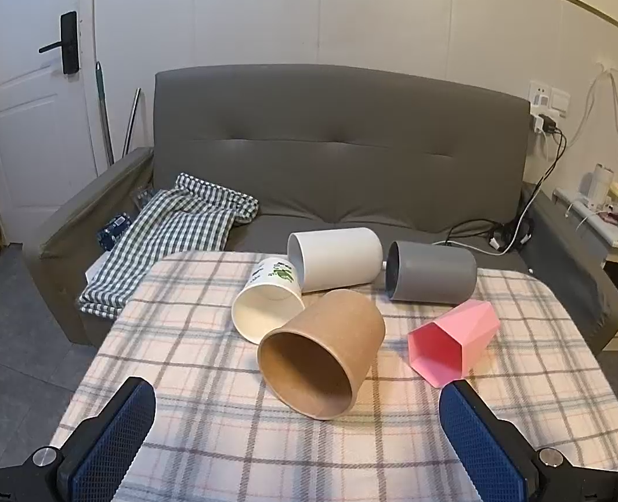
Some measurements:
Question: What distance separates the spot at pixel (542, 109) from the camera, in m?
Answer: 0.902 m

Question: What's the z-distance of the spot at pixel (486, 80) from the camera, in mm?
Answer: 923 mm

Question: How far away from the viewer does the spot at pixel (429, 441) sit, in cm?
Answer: 25.5 cm

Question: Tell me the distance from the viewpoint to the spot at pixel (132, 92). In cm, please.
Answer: 104.3 cm

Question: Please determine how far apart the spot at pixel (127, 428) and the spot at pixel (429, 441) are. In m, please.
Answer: 0.256 m

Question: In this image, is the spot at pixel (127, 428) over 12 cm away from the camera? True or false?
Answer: False

